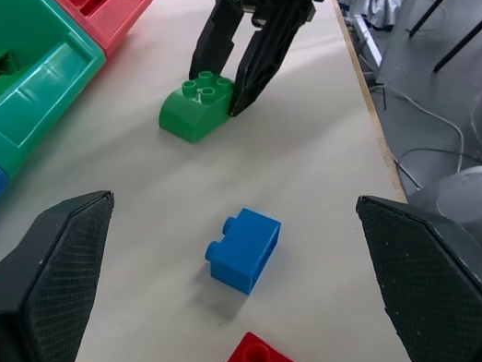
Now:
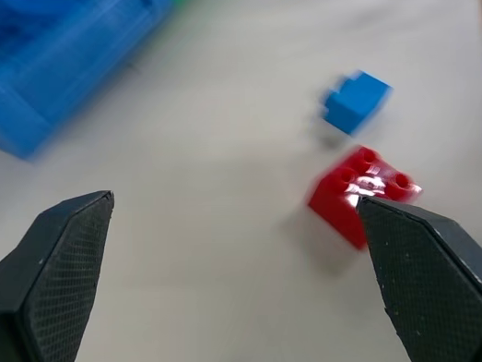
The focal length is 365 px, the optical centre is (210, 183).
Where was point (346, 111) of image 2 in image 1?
[229, 264]
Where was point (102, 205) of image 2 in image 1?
on the gripper
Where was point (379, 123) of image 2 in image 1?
[274, 262]
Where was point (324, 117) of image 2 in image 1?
[211, 270]
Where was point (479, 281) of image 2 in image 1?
on the gripper
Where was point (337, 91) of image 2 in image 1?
[217, 241]
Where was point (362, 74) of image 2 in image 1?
[243, 211]
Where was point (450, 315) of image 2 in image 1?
on the gripper
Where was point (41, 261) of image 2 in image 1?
on the gripper
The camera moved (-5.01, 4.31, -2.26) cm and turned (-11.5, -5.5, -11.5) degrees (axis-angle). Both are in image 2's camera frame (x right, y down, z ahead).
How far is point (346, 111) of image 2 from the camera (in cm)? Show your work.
In image 1: (229, 264)
Lens distortion: small
Without the rotation = (229, 264) rotated by (11.5, 5.5, 11.5) degrees = (254, 196)
Disparity in x = 254 - 346 = -92 px
Pixels from centre = 254 - 210 = 44 px
Depth = (focal length * move right - pixels from centre * move ahead) / disparity = (365 * (-5.01) - 44 * (-2.26)) / (-92) = (-1828.65 - (-99.44)) / (-92) = -1729.21 / (-92) = 18.8 cm
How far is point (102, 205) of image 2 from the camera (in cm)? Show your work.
In image 1: it moves with the camera, so can't triangulate
Estimated depth: about 9.4 cm
